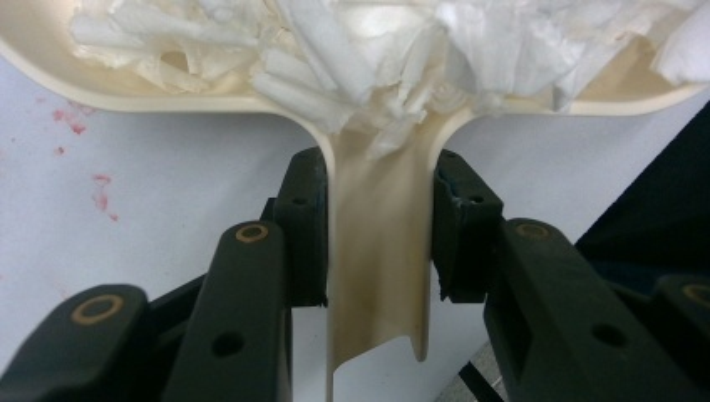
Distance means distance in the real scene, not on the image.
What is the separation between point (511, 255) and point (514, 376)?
21 millimetres

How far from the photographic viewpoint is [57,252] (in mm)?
115

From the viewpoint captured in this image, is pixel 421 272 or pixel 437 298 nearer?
pixel 421 272

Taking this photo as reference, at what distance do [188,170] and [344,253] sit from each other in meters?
0.053

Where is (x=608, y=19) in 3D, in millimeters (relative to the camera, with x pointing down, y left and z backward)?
(-40, -55, -79)

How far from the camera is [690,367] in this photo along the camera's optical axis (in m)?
0.050

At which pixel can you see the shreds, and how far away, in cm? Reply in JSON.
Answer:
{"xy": [377, 51], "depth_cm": 7.2}

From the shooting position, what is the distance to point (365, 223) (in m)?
0.096

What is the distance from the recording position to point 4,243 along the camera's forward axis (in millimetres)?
114

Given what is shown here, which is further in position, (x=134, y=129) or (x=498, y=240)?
(x=134, y=129)

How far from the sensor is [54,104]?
0.100m

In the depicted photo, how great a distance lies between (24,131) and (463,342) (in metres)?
0.155

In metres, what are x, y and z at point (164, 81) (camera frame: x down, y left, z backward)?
(-0.028, 0.045, -0.085)

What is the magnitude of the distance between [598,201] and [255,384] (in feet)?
0.389

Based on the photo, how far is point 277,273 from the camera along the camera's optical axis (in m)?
0.057

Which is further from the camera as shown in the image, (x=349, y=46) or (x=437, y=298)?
(x=437, y=298)

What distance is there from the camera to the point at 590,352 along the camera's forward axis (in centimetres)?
4.5

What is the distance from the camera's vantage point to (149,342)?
0.054 meters
